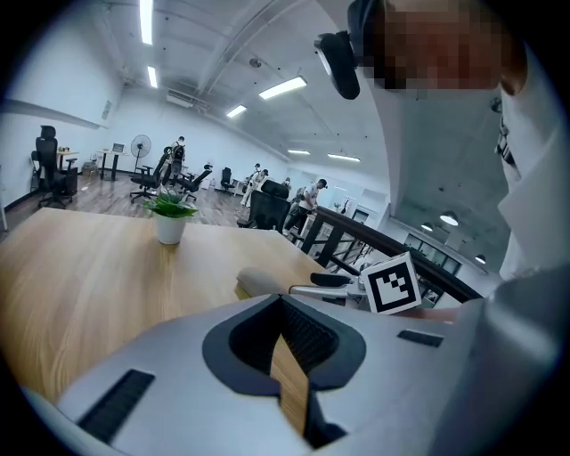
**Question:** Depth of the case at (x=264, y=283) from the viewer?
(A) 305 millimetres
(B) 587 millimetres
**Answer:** (A) 305 millimetres

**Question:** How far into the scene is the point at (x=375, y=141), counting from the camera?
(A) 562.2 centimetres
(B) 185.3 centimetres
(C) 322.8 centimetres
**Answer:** (C) 322.8 centimetres

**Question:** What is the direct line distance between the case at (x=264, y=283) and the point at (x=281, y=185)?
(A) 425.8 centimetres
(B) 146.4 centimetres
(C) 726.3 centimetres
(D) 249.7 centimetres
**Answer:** (B) 146.4 centimetres

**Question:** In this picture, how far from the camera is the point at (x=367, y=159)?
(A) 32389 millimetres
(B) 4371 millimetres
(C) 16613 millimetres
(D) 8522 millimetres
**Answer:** (B) 4371 millimetres

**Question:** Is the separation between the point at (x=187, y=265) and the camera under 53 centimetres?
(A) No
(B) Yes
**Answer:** (B) Yes

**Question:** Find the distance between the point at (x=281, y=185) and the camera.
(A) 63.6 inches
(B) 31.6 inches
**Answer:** (A) 63.6 inches

